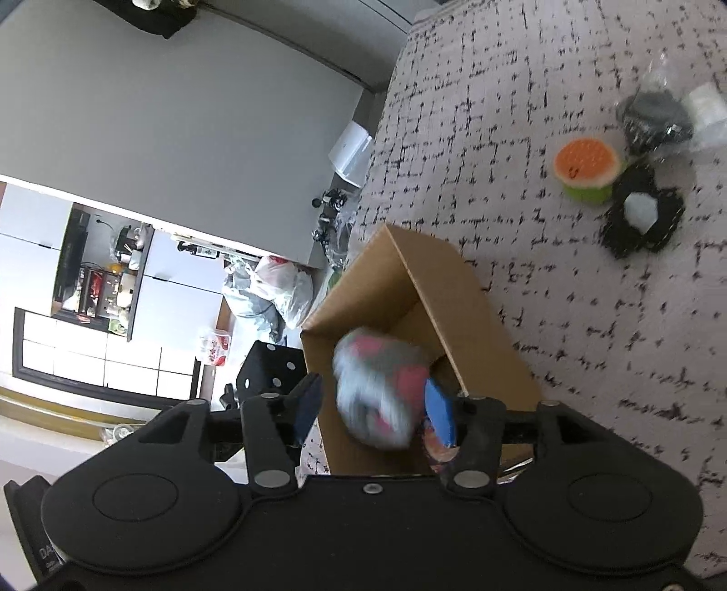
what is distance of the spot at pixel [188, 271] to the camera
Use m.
About 2.10 metres
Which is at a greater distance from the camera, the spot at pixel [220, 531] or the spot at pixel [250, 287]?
The spot at pixel [250, 287]
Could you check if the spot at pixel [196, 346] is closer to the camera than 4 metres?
Yes
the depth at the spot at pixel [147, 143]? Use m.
About 0.91 metres
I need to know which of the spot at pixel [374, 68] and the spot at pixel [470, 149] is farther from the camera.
The spot at pixel [374, 68]
